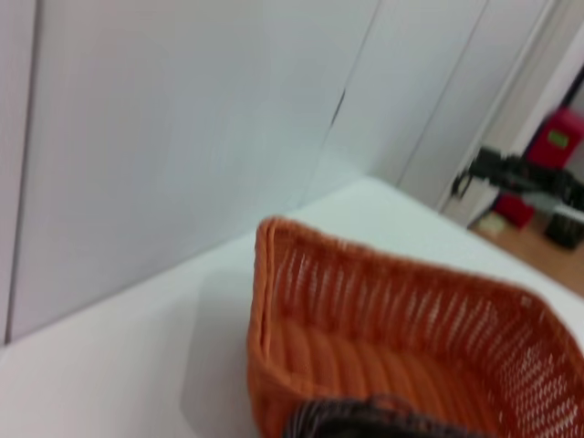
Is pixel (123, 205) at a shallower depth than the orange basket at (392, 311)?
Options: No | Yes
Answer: Yes
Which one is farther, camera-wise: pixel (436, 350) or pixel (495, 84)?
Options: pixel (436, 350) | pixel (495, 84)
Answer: pixel (495, 84)
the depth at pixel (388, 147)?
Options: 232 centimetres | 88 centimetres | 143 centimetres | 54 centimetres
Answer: 88 centimetres
